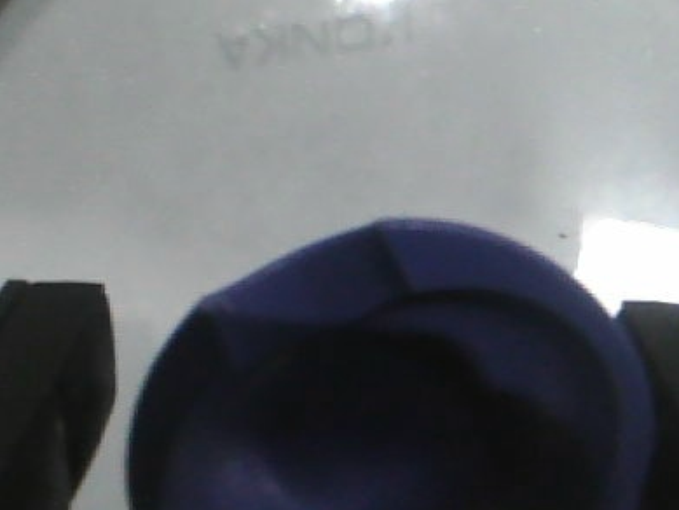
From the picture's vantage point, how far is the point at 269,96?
149mm

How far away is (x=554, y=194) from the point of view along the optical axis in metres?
0.15

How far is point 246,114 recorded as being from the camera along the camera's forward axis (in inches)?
5.91

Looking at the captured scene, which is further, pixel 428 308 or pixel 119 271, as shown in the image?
pixel 119 271

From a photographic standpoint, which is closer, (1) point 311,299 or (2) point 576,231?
(1) point 311,299

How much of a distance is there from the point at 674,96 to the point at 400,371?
8.7 centimetres

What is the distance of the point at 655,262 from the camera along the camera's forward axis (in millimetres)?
160

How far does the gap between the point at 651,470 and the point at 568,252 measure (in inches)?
2.71

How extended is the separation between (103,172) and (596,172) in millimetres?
89

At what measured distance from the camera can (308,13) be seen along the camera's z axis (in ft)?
0.47

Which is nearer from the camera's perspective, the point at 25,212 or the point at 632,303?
the point at 632,303

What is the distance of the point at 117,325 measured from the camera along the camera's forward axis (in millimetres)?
162

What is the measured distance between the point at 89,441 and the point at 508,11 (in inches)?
3.76

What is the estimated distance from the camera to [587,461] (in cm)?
9.8

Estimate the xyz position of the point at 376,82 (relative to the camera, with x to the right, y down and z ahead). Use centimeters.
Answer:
(0.6, -3.0, 14.8)

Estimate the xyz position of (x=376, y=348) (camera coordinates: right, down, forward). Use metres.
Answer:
(0.004, 0.010, 0.093)

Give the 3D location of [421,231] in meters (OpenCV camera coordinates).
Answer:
(0.009, -0.002, 0.091)

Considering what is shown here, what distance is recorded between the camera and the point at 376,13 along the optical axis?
0.14 meters

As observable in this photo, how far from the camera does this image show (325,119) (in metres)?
0.15

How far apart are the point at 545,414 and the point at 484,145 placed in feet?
0.23

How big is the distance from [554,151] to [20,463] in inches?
4.14
